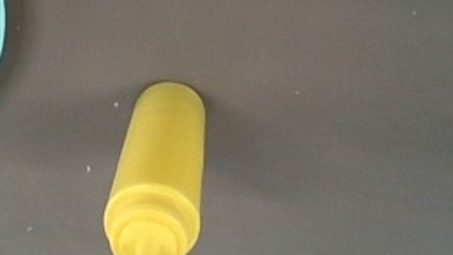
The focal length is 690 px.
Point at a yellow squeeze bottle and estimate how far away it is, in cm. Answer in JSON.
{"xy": [158, 183], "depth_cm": 33.8}
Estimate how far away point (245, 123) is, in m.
0.46
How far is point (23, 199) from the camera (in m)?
0.51
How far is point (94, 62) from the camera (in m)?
0.46
